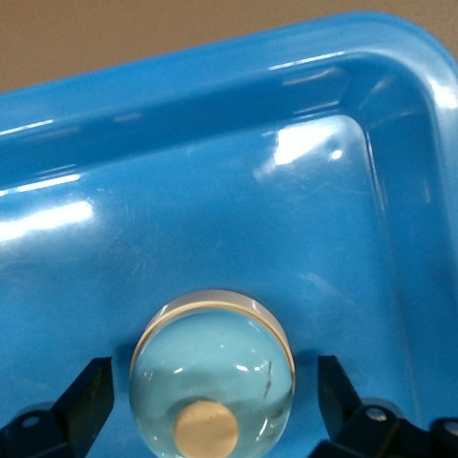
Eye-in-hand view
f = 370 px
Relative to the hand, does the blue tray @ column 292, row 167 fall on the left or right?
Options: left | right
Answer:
right
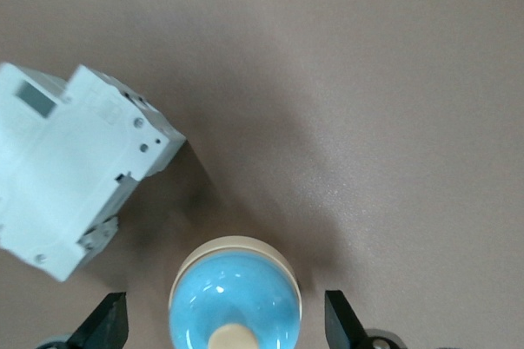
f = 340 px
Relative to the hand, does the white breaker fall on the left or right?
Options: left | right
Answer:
left
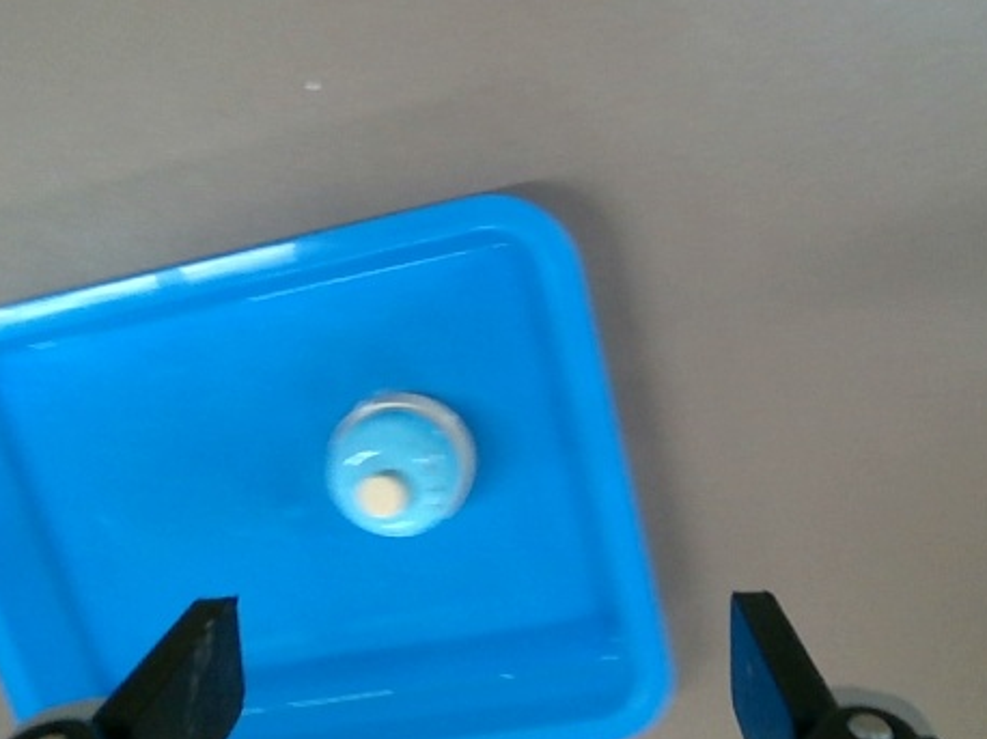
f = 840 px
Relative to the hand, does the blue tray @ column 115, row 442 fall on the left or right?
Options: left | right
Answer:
left
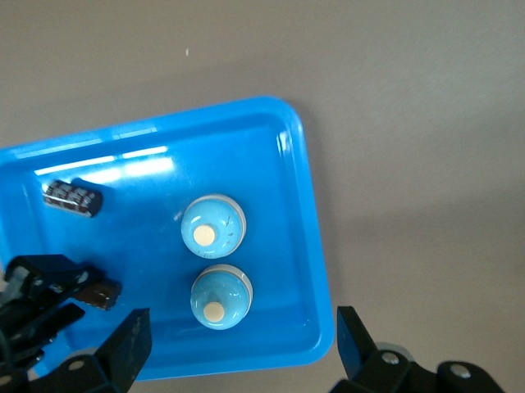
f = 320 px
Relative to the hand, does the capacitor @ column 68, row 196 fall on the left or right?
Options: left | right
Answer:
left
